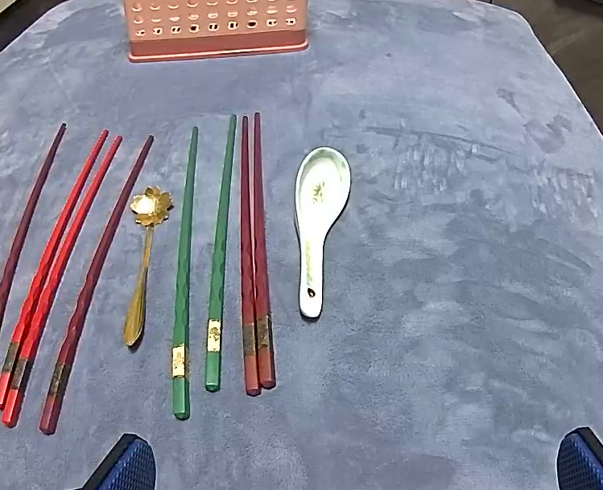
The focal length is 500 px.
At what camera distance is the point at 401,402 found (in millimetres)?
237

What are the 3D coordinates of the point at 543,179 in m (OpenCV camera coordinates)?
(0.188, -0.055, 0.360)

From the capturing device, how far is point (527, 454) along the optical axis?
214 mm

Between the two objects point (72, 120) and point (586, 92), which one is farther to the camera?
point (586, 92)

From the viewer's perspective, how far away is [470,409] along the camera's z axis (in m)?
0.232

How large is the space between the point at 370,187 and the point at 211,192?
11.0cm

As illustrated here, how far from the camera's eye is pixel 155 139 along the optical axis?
0.384 metres

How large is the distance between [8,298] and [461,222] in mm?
304

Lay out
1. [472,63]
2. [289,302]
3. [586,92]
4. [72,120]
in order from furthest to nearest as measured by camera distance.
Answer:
[586,92] → [472,63] → [72,120] → [289,302]

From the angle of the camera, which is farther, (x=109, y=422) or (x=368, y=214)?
(x=368, y=214)

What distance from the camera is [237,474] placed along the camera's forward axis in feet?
0.700

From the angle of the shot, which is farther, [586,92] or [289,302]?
[586,92]

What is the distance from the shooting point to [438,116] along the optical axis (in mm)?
409

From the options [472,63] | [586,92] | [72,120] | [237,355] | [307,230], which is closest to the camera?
[237,355]

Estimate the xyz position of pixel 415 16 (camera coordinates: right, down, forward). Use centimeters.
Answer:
(13.3, -28.8, 56.4)

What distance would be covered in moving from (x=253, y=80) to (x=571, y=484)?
16.67 inches

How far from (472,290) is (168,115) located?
11.17 inches

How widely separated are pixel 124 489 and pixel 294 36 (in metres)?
0.469

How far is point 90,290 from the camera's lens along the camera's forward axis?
28.4cm

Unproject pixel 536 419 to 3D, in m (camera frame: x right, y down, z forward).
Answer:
(0.121, 0.089, 0.227)

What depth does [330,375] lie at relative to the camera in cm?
24.9

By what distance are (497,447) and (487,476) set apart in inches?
0.66

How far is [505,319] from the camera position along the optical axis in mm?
270
